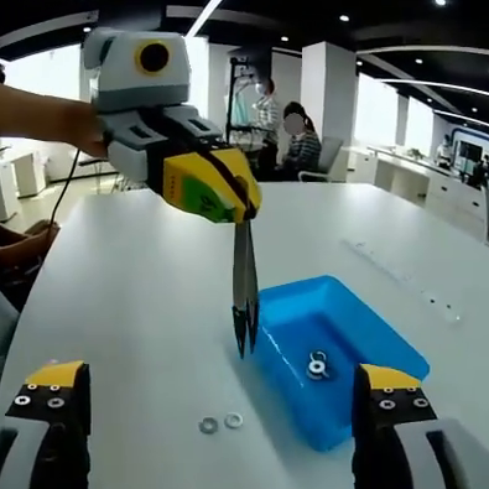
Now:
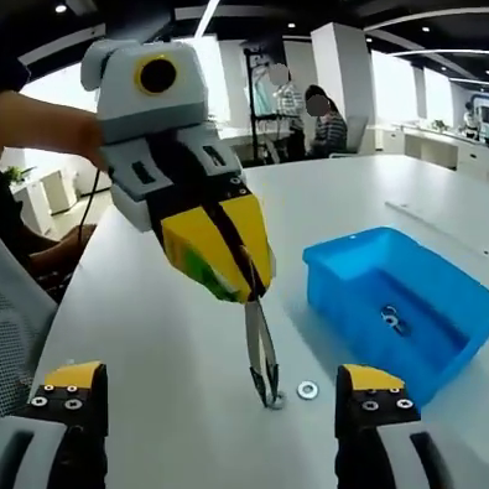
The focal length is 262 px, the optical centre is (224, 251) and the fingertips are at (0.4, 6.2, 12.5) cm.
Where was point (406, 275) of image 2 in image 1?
[342, 322]
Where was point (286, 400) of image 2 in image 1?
[218, 427]
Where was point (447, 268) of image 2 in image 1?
[378, 323]
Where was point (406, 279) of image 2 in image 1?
[342, 325]
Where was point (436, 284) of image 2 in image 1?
[367, 336]
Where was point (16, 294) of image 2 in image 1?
out of view
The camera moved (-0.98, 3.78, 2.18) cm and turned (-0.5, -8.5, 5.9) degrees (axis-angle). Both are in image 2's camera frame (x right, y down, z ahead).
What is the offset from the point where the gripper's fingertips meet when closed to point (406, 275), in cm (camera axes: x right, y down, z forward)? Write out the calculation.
Same point in image 1: (342, 322)
Lens distortion: too large to triangulate
Depth ≈ 22.4 cm
Right of the camera ≈ 19.0 cm
Down from the camera ≈ 2.5 cm
From the fingertips = (right, down, depth) − fingertips = (19.0, 2.5, 22.4) − (0.4, 6.2, 12.5) = (18.6, -3.7, 9.9) cm
Would closing now pinch that exact spot? no
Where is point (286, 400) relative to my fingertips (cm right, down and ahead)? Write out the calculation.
Same point in image 1: (218, 427)
Lens distortion: too large to triangulate
Depth ≈ 15.4 cm
Right of the camera ≈ 4.3 cm
Down from the camera ≈ 10.2 cm
From the fingertips = (right, down, depth) − fingertips = (4.3, 10.2, 15.4) − (0.4, 6.2, 12.5) = (3.9, 4.0, 2.9) cm
Would closing now pinch that exact spot? no
